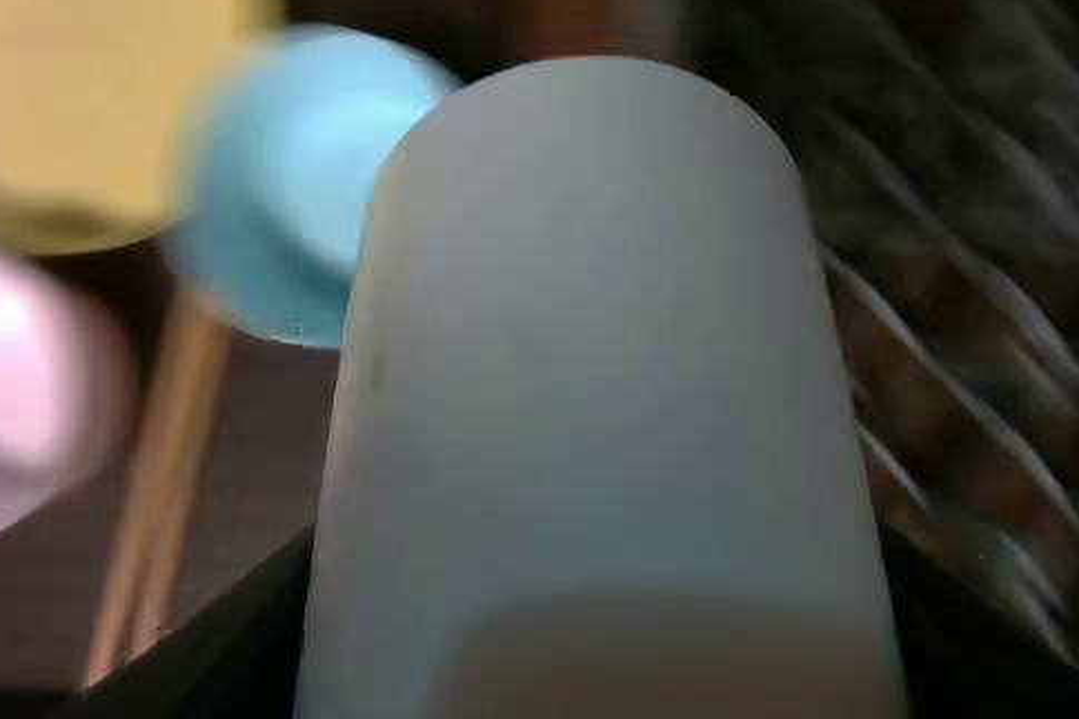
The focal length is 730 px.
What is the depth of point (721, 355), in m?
0.073
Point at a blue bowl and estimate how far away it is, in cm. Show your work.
Position in the image: (312, 116)
Opposite edges: (232, 321), (361, 34)
Size in the image = √((361 - 232)² + (321 - 34)²) = 315 px
Real size ≈ 11.7 cm
Depth = focal length × real size / size in the image = 730 × 11.7 / 315 = 27.1 cm
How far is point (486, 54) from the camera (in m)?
0.311
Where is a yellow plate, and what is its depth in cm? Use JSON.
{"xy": [65, 25], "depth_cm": 33.3}
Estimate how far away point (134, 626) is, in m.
0.318
